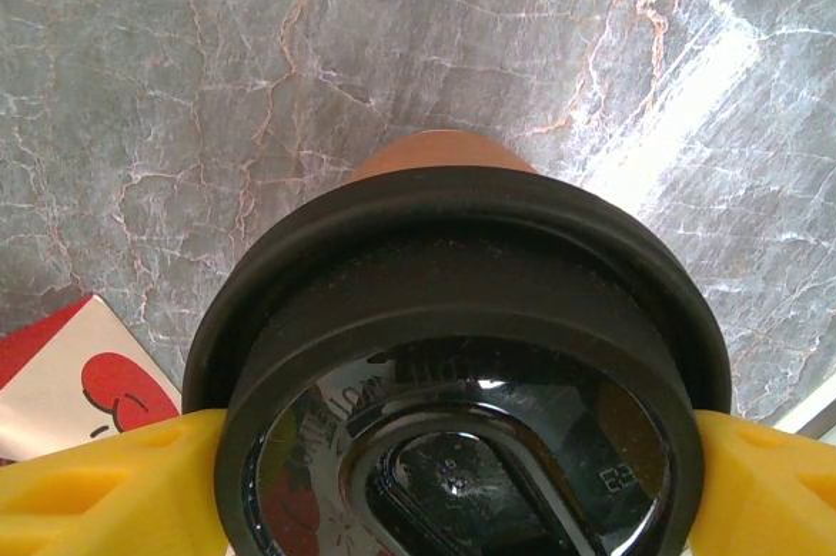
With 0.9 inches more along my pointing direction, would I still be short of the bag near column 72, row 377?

Yes

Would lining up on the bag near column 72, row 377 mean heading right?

No

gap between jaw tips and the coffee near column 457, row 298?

Approximately 1.5 inches

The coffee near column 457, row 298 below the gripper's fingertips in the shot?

No

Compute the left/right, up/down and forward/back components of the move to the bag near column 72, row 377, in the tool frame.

Left: 4.3 inches, down: 1.4 inches, forward: 2.1 inches

